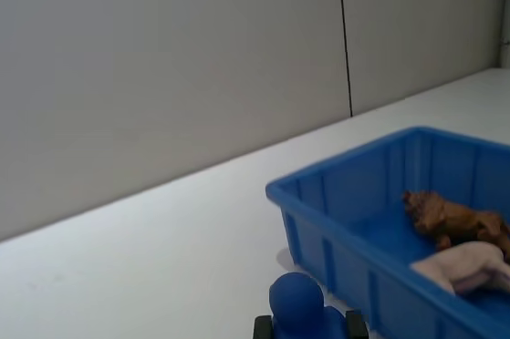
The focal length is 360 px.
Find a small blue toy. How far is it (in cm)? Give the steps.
Pixel: (307, 333)
Edge pixels: (274, 336), (346, 332)
Apparent size = sqrt((346 - 274)^2 + (336 - 332)^2) = 72 px
True size: about 3.4 cm
Depth = focal length * true size / apparent size = 360 * 3.4 / 72 = 17.0 cm
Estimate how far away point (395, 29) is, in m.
0.651
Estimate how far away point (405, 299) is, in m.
0.185
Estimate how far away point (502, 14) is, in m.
0.790
